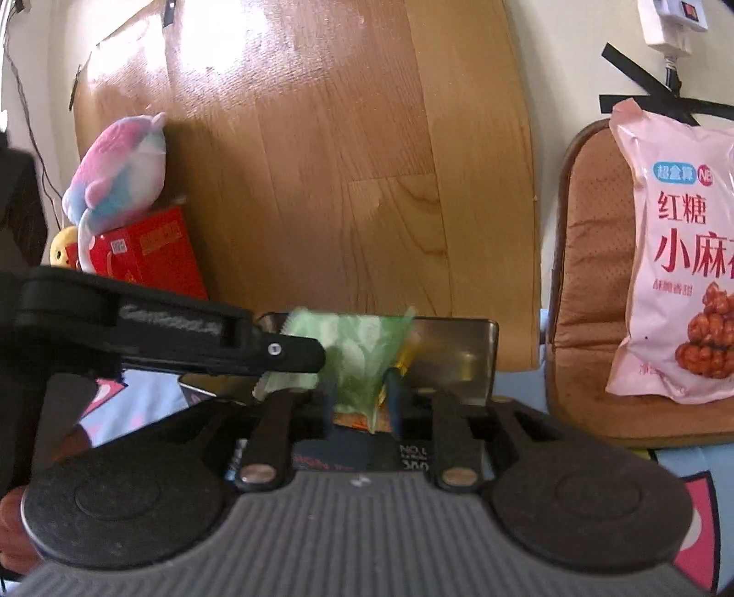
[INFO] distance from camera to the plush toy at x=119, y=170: 11.9 inches
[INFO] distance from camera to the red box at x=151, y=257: 14.0 inches
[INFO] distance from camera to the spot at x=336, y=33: 10.0 inches
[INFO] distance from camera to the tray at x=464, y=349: 8.2 inches
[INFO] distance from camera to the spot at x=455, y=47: 8.9 inches
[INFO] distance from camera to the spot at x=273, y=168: 13.6 inches
